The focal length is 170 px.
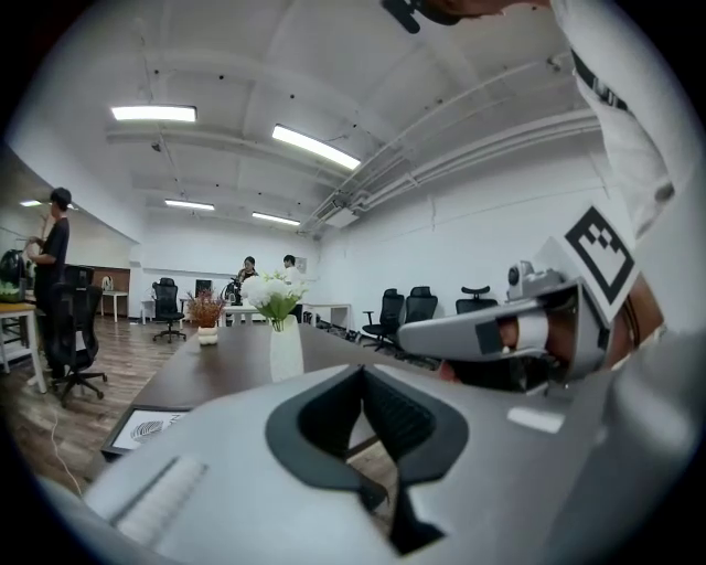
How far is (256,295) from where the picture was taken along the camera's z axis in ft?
0.96

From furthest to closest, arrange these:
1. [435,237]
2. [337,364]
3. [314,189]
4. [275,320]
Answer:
[314,189] → [435,237] → [337,364] → [275,320]

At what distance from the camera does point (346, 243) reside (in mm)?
4392

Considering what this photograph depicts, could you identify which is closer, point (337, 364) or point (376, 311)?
point (337, 364)

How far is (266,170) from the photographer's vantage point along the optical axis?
2765 mm

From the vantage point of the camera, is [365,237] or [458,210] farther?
[365,237]

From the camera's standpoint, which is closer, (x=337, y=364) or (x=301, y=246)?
(x=337, y=364)

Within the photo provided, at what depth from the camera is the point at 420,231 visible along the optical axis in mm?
2663

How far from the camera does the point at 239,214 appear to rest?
393.9 centimetres

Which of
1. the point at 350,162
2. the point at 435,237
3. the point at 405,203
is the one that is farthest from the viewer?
the point at 405,203

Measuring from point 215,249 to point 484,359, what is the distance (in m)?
5.57

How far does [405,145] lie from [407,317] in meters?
2.87

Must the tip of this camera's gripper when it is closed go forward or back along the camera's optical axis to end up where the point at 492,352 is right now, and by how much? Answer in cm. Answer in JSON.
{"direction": "back", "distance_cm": 2.5}

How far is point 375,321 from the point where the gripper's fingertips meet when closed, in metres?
3.34

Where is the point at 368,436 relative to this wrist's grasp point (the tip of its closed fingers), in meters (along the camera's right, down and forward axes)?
(0.015, 0.233, 0.133)

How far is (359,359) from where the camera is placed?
2.017 ft

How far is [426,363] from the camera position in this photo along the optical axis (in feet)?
6.78

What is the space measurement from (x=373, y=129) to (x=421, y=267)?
235.1cm

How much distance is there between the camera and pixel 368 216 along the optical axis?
148.09 inches

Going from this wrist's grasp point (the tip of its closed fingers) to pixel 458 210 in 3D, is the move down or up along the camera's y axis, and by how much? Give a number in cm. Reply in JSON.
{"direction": "up", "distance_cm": 113.7}

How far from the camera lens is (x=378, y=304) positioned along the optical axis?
3326mm

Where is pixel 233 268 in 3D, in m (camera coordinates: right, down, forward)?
(-3.534, -0.396, 4.120)

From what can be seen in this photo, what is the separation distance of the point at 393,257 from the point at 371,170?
1818mm

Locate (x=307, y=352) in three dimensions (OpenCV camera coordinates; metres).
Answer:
(-0.215, 0.306, 0.675)

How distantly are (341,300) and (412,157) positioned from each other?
3.61 metres

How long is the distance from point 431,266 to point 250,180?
4.08 metres

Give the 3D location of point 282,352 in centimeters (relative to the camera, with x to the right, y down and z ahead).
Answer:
(-15.3, 14.6, 31.4)
